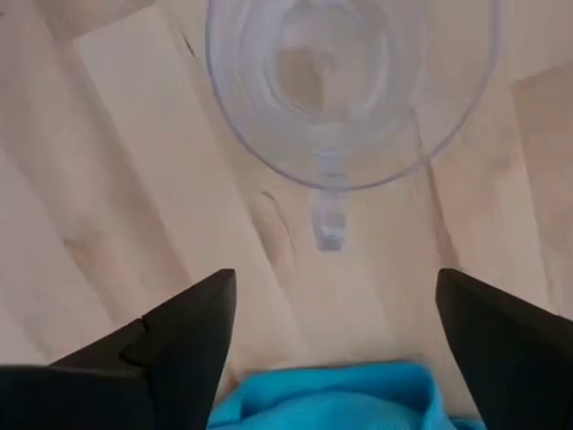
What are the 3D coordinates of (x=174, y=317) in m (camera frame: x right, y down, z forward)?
(-0.021, 0.019, 0.075)

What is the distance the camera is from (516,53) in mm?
169

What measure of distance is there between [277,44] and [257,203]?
7.2 cm

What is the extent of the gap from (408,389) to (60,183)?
21.2 centimetres

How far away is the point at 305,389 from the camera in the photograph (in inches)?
8.65

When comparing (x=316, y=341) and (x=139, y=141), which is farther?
(x=316, y=341)

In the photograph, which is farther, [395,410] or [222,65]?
[395,410]

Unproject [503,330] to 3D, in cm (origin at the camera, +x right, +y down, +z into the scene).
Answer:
(4.4, 2.3, 7.5)

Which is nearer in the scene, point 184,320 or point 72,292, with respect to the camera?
point 184,320

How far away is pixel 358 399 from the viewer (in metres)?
0.212

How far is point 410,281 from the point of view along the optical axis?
20.5cm

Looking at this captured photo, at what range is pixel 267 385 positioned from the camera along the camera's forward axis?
218 mm

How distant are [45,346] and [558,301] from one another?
285 mm

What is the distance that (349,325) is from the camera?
0.213m

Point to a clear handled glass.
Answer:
[352,83]

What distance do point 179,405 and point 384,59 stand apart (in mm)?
157

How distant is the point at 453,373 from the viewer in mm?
227

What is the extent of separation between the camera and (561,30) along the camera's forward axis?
16.6cm
